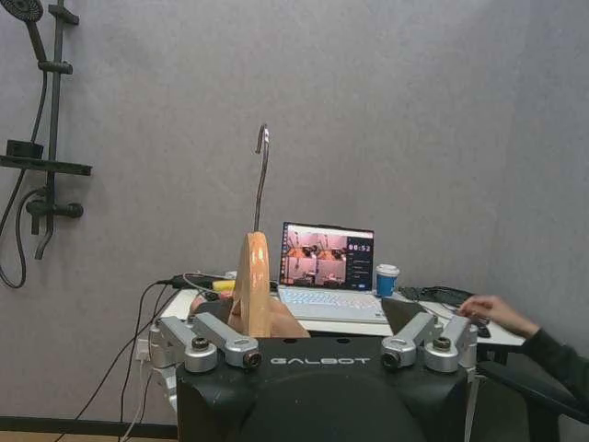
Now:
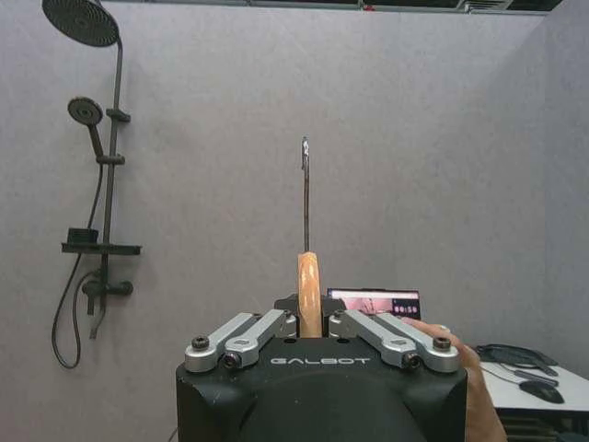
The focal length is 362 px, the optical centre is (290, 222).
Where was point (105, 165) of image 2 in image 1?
[49, 72]
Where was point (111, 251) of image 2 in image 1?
[58, 170]
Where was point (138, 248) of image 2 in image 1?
[88, 168]
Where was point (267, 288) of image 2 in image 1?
[224, 219]
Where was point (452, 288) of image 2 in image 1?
[407, 232]
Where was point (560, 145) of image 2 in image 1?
[530, 96]
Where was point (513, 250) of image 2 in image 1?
[469, 199]
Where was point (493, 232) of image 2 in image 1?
[454, 180]
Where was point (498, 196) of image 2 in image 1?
[463, 144]
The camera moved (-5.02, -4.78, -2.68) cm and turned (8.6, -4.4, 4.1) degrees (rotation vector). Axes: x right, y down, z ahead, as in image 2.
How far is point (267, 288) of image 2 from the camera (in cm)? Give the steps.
Same point in image 1: (224, 219)
Lens distortion: small
Without the rotation = (224, 219) rotated by (-8.6, 4.4, -4.1) degrees = (254, 277)
Disparity in x = 254 - 267 = -13 px
Pixels from centre = 254 - 290 = -36 px
Depth = (focal length · move right - pixels from centre · move ahead) / disparity = (362 · (-5.02) - (-36) · (-2.68)) / (-13) = (-1817.24 - 96.48) / (-13) = -1913.72 / (-13) = 147.2 cm
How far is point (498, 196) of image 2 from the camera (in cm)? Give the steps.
Same point in image 1: (463, 144)
Lens distortion: small
Without the rotation = (463, 144) rotated by (-8.6, 4.4, -4.1) degrees = (490, 184)
Disparity in y = 184 - 196 = -12 px
Pixels from centre = 184 - 222 = -38 px
Depth = (focal length · move down - pixels from centre · move ahead) / disparity = (362 · (-4.78) - (-38) · (-2.68)) / (-12) = (-1730.36 - 101.84) / (-12) = -1832.2 / (-12) = 152.7 cm
